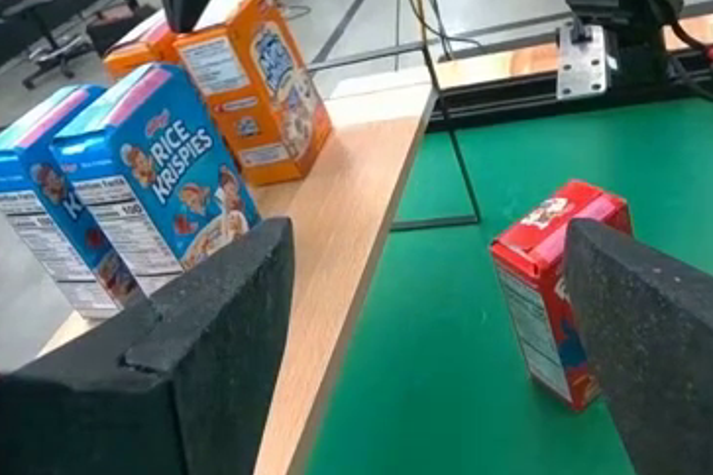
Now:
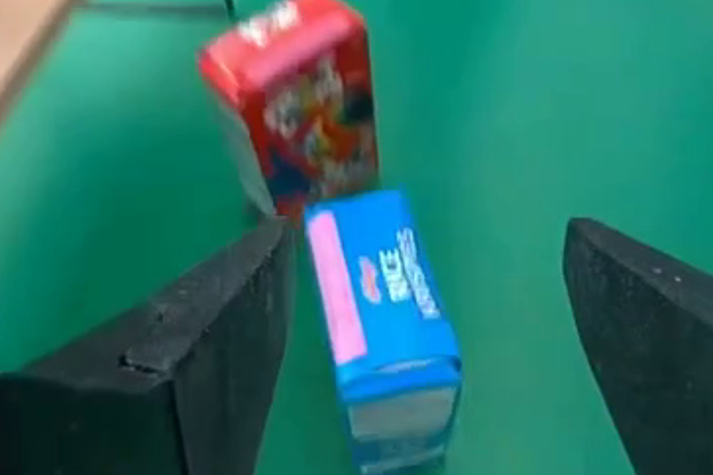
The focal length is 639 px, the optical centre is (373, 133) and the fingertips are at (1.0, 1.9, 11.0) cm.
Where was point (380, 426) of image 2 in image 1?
out of view
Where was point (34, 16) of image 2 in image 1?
[371, 229]
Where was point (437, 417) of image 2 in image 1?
out of view
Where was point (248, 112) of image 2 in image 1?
[542, 284]
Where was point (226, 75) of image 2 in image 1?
[521, 256]
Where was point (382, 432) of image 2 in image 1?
out of view
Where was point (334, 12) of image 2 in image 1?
[598, 197]
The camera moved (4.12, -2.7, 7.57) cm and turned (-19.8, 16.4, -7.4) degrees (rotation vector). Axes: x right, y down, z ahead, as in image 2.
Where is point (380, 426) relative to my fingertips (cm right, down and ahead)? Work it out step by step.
Same point in image 1: out of view, so can't triangulate
Depth ≈ 22.0 cm
Right of the camera = (x - centre x) * depth / focal length = (380 - 373) * 22.0 / 639 = 0.2 cm
Down from the camera = (y - centre y) * depth / focal length = (426 - 133) * 22.0 / 639 = 10.1 cm
From the fingertips = (right, down, depth) - fingertips = (0.2, 10.1, 22.0) - (1.0, 1.9, 11.0) = (-0.8, 8.2, 11.0) cm
Would closing now pinch that exact spot? no
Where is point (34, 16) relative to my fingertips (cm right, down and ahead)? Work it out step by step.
Same point in image 1: (371, 229)
Lens distortion: small
Without the rotation = (371, 229) rotated by (19.8, -16.4, 7.4) degrees = (182, -10)
Disparity in x = 182 - 34 = 148 px
Pixels from centre = 182 - 373 = -191 px
Depth = (focal length * move right - pixels from centre * move ahead) / disparity = (639 * 4.12 - (-191) * 7.57) / 148 = (2632.68 - (-1445.87)) / 148 = 4078.55 / 148 = 27.6 cm
Right of the camera ≈ -14.8 cm
Down from the camera ≈ -5.1 cm
From the fingertips = (right, down, depth) - fingertips = (-14.8, -5.1, 27.6) - (1.0, 1.9, 11.0) = (-15.8, -7.0, 16.6) cm
Would closing now pinch that exact spot? no
